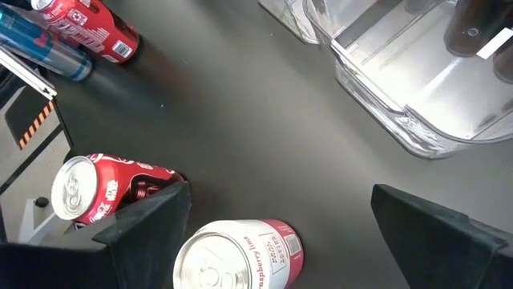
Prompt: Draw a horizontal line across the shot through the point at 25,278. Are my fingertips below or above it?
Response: above

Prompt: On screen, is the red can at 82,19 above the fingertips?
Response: yes

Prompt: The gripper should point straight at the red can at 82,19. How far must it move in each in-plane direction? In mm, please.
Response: 240 to the left and 94 up

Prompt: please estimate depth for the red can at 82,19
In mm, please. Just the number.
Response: 338

